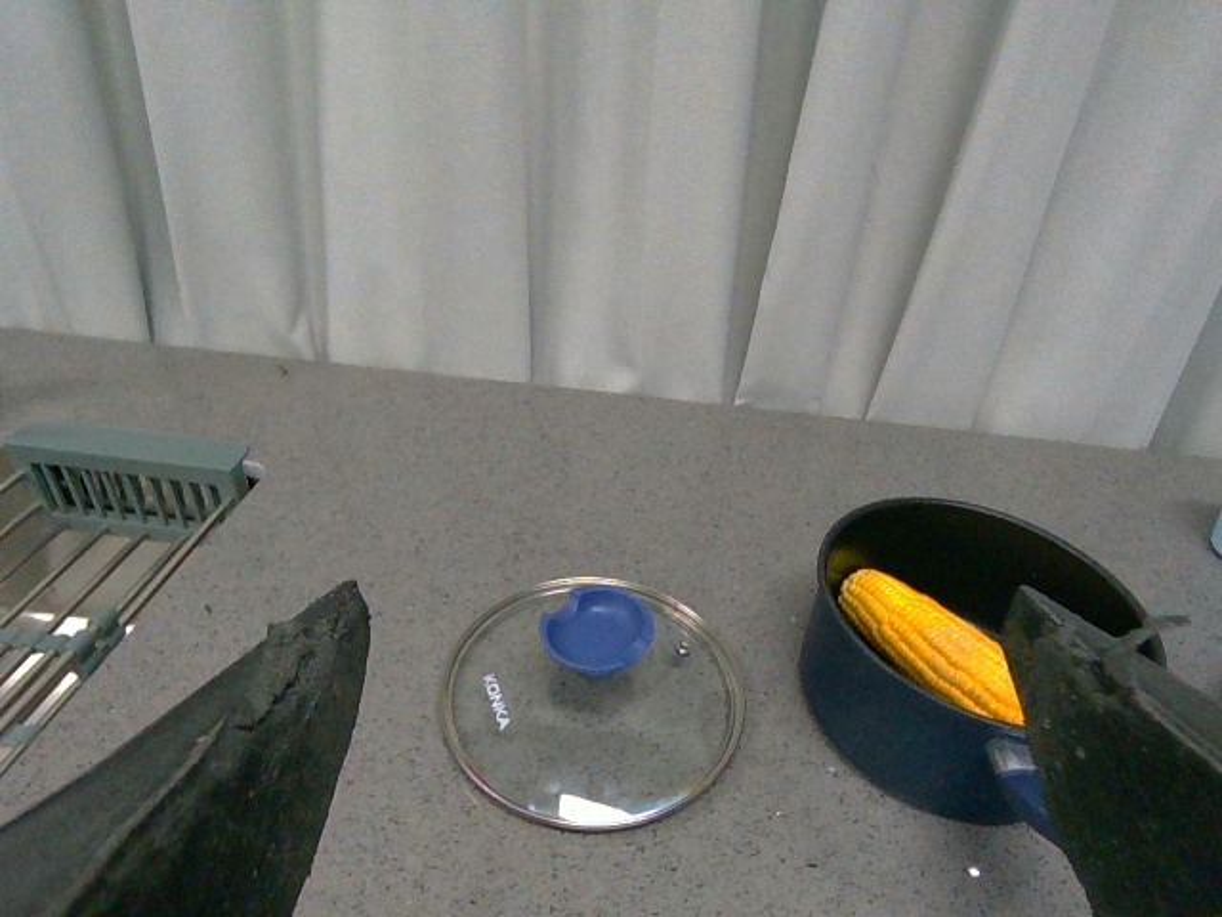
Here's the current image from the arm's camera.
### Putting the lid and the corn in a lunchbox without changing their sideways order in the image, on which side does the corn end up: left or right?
right

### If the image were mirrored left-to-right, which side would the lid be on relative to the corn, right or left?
right

